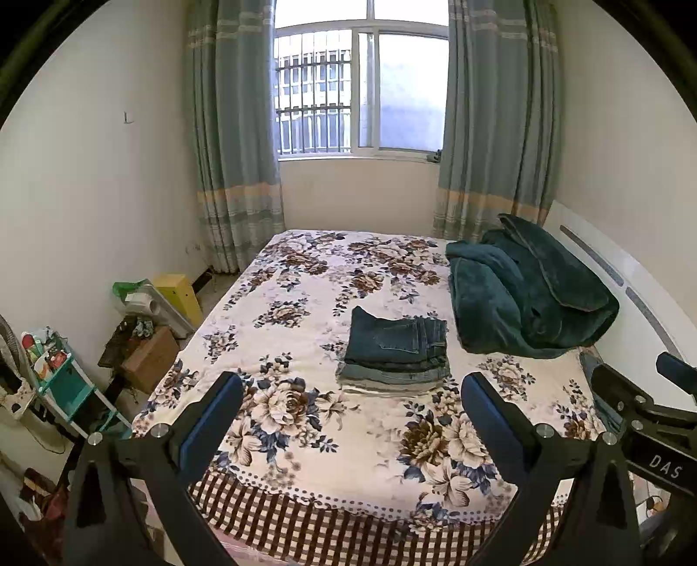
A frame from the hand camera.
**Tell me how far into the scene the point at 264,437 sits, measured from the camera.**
24.8 in

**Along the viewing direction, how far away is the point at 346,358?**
27.8 in

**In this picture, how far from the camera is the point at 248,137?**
61.8 in

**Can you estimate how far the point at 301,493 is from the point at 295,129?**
87.6 in

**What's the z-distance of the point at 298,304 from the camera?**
44.5 in

